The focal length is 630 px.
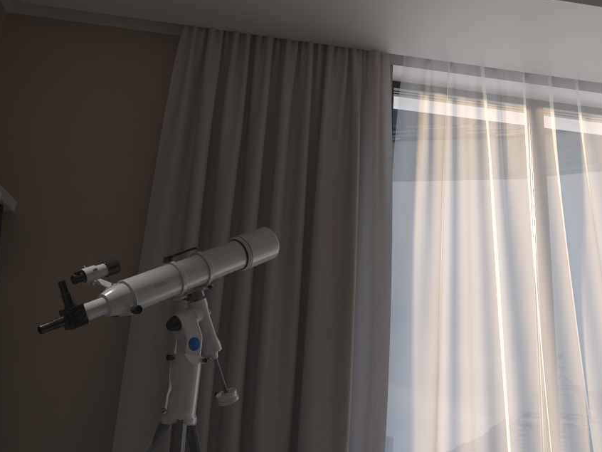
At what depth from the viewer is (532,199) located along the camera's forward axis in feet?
9.72

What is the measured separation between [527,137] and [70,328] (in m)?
2.25

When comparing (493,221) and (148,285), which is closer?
(148,285)

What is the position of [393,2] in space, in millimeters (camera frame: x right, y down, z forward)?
(401, -961, 2669)

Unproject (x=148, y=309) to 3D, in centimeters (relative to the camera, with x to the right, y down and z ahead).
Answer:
(-60, 33, 255)

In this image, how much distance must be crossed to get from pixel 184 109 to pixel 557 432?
216 centimetres

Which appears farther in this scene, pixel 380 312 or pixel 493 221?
pixel 493 221

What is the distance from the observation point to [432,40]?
290 cm

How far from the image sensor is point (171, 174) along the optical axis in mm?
2729

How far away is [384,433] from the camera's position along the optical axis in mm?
2444

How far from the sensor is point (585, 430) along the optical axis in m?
2.55

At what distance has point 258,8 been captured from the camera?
9.18 ft

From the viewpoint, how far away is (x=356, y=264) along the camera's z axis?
2.71 m

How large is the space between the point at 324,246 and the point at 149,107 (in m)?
1.06

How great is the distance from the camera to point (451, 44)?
2913mm

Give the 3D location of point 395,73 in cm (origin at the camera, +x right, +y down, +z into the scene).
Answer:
(49, -79, 320)

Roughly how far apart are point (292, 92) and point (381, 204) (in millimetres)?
668

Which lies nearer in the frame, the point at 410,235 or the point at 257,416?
the point at 257,416

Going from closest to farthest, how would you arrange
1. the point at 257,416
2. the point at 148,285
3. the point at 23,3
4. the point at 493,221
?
the point at 148,285 < the point at 257,416 < the point at 493,221 < the point at 23,3

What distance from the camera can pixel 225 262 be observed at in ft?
6.63

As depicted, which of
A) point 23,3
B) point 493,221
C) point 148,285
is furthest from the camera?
point 23,3

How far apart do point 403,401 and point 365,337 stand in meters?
0.32

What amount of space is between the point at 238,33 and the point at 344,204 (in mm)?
972
